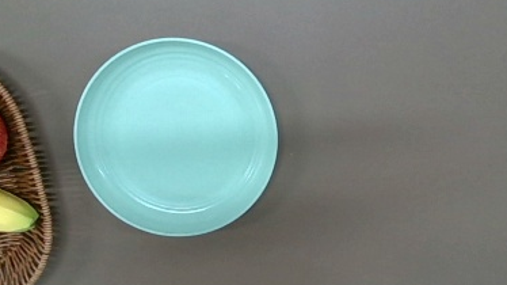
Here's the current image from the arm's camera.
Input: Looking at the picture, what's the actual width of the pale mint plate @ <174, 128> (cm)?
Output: Around 19.7 cm, I'd say.
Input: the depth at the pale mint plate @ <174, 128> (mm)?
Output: Roughly 529 mm.
